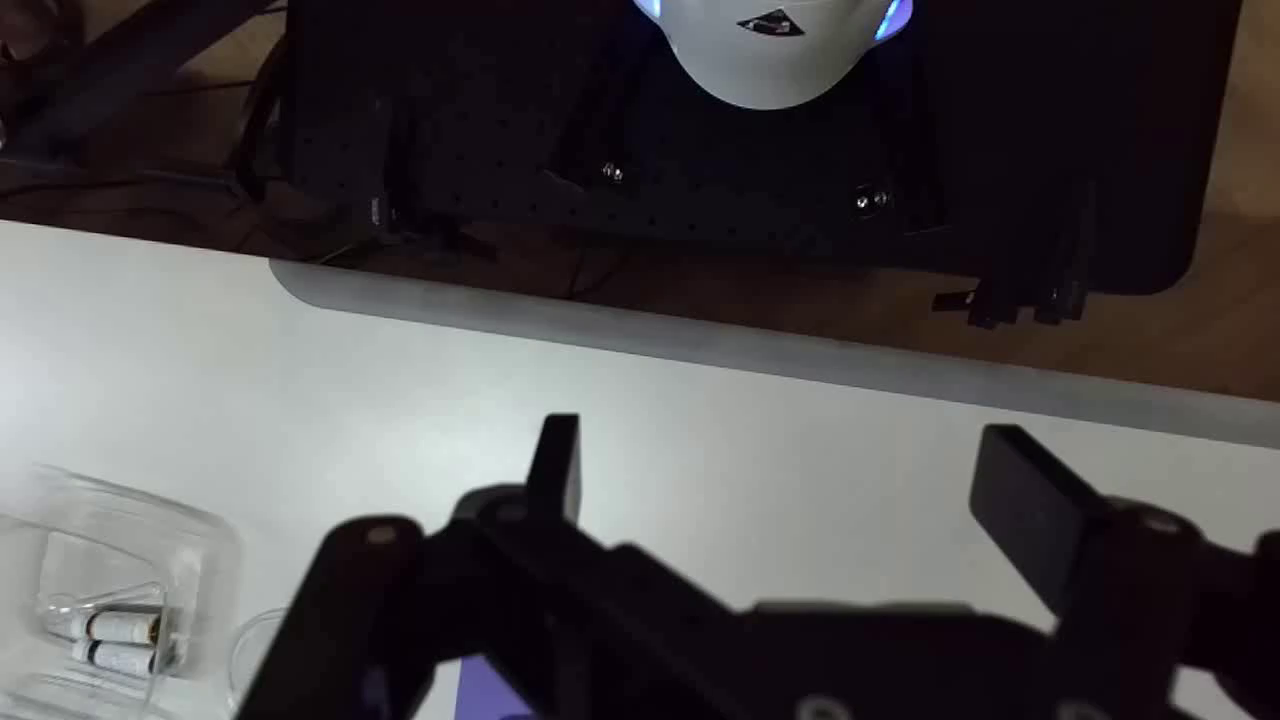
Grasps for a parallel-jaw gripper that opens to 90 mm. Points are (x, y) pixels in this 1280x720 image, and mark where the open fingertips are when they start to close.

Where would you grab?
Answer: [[1011, 273], [1098, 323]]

